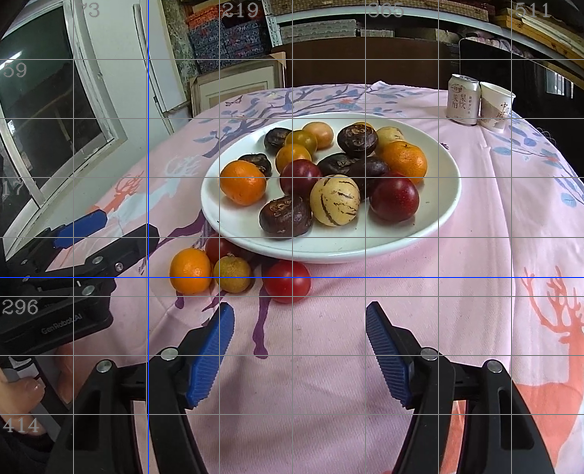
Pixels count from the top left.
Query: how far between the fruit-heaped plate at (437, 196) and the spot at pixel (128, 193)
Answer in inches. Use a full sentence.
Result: The Euclidean distance from the fruit-heaped plate at (437, 196) to the spot at pixel (128, 193) measures 17.6 in.
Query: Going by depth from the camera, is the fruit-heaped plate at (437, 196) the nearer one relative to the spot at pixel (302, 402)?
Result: no
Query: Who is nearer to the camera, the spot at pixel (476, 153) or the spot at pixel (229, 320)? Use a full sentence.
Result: Comparing the spot at pixel (476, 153) and the spot at pixel (229, 320), the smaller distance from the camera belongs to the spot at pixel (229, 320).
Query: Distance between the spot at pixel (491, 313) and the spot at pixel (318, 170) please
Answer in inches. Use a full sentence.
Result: A string stretched from the spot at pixel (491, 313) to the spot at pixel (318, 170) would measure 7.1 in.
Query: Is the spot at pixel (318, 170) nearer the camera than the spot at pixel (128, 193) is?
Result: yes
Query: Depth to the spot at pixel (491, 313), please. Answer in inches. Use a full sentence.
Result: The spot at pixel (491, 313) sits 4.7 in from the camera.
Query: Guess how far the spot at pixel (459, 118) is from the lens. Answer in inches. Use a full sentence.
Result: Along the camera's viewing axis, the spot at pixel (459, 118) is 12.7 in out.
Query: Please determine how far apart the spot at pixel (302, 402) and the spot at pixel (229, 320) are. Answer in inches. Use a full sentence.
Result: Between the spot at pixel (302, 402) and the spot at pixel (229, 320), the distance is 2.5 in.
